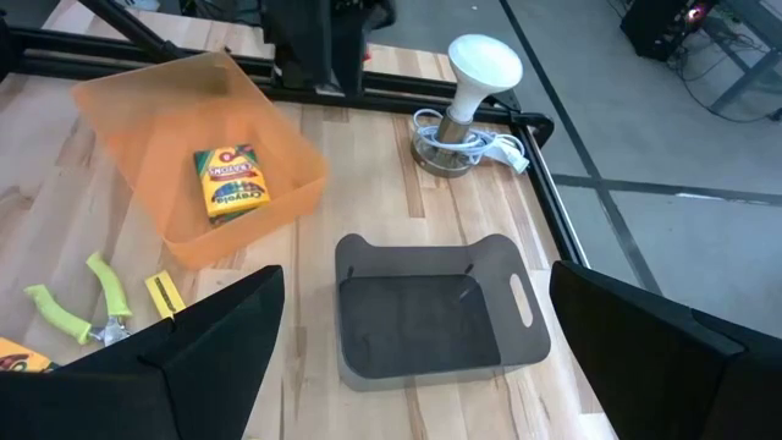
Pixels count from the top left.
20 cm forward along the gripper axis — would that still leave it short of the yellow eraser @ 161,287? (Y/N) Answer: Y
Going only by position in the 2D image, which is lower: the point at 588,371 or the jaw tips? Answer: the point at 588,371
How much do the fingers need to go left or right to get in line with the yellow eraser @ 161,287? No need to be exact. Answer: 23 cm to the left
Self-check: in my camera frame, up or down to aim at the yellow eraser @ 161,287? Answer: down
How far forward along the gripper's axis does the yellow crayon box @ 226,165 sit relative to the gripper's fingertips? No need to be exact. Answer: roughly 38 cm
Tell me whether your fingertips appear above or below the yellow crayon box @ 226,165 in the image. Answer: below
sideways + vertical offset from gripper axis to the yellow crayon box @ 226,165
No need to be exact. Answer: 21 cm to the left, 5 cm down
